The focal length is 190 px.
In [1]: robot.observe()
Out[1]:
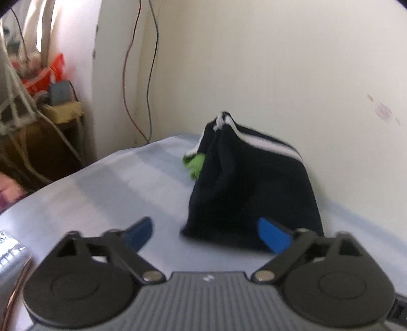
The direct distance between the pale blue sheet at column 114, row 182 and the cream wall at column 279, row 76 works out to 15 inches.
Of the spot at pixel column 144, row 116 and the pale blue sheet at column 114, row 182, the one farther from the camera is the spot at pixel column 144, row 116.
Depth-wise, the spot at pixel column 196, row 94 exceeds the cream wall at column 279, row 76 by 5 inches.
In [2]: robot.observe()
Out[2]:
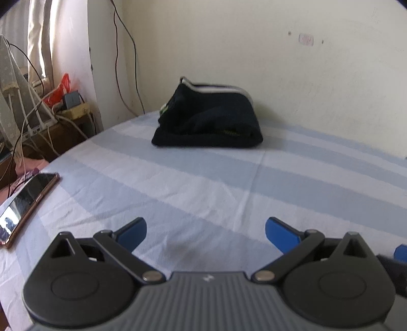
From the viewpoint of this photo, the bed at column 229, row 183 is 10 inches away.
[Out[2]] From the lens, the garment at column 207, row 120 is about 14 inches away.
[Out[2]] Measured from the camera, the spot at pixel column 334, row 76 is 13 inches away.
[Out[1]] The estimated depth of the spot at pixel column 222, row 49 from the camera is 15 inches.
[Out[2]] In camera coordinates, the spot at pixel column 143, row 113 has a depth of 31 inches.
